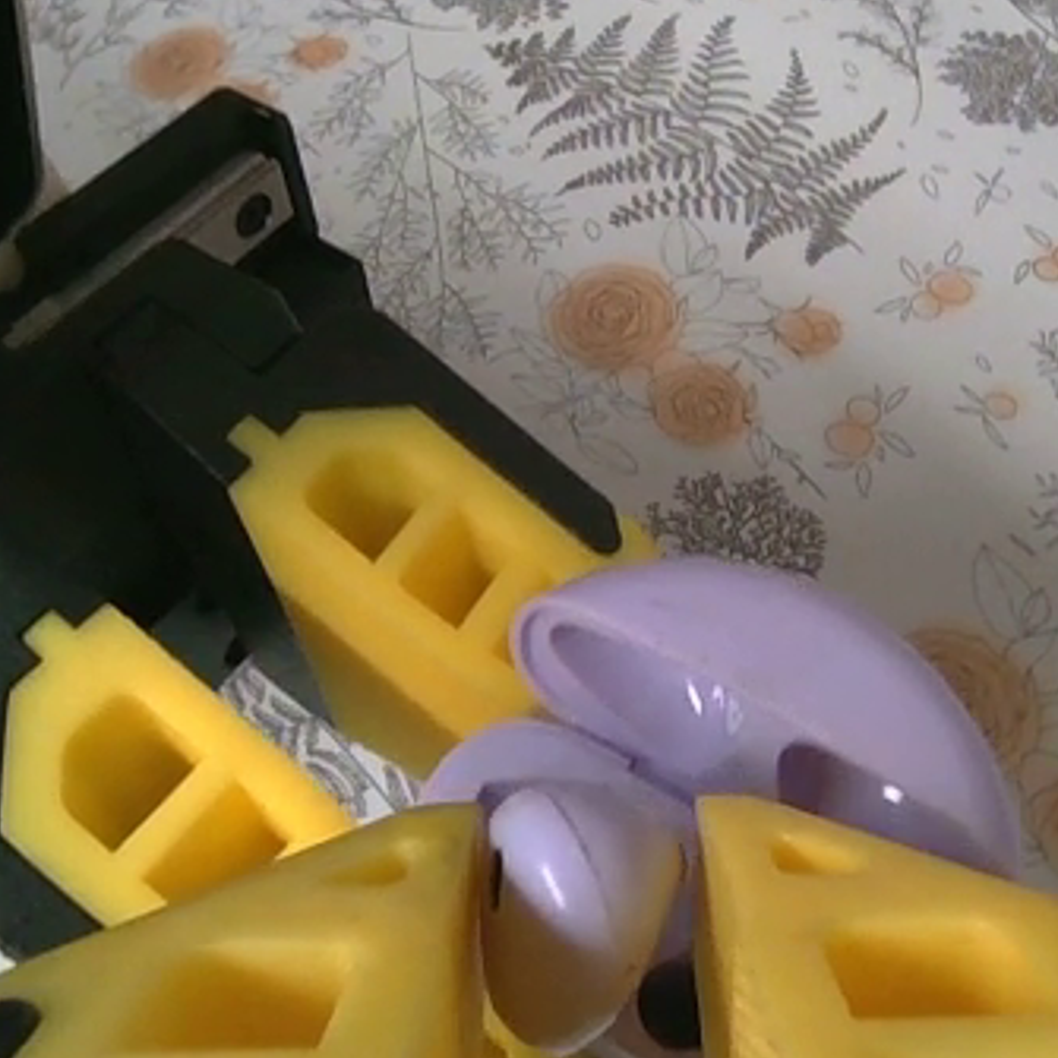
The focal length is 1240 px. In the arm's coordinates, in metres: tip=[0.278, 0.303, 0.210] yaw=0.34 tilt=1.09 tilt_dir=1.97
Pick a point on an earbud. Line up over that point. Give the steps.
Earbud: pixel (573, 873)
Going straight down, the gripper lands at: (590, 857)
Error right in the picture: about 0.001 m
Error up in the picture: about -0.004 m
Picture right, in the arm's axes = (cos(yaw), sin(yaw)) = (cos(0.34), sin(0.34)) = (0.943, 0.333)
Picture up, in the arm's axes = (-sin(yaw), cos(yaw)) = (-0.333, 0.943)
Move = error right * picture right + error up * picture up = 0.001 * (0.943, 0.333) + (-0.004) * (-0.333, 0.943) = (0.002, -0.003) m
Target = tip + move = (0.278, 0.303) + (0.002, -0.003) = (0.280, 0.300) m
Distance to move = sqrt(0.002^2 + (-0.003)^2) = 0.004 m
Lined up before the move (within 0.02 m)? 0.004 < 0.02, so yes
